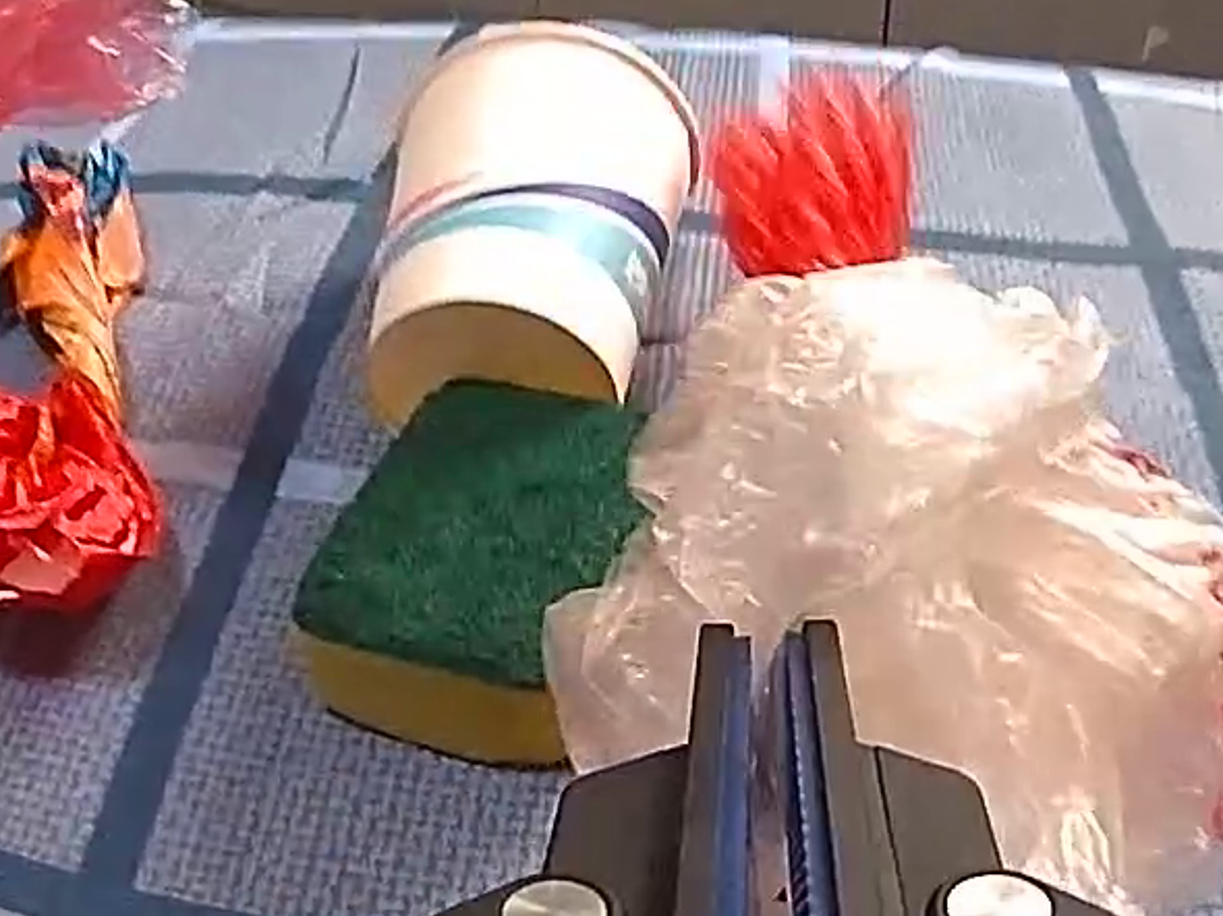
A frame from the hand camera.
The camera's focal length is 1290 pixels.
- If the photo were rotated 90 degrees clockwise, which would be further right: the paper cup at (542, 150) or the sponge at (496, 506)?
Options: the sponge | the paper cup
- the paper cup
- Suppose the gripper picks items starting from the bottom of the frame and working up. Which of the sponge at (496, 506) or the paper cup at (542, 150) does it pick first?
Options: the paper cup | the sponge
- the sponge
